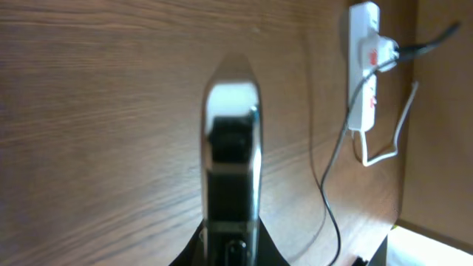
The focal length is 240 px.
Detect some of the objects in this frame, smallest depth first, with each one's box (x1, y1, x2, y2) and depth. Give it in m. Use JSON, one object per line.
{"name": "white power strip", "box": [348, 1, 380, 132], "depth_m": 0.375}
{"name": "white cable", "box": [359, 81, 418, 167], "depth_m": 0.472}

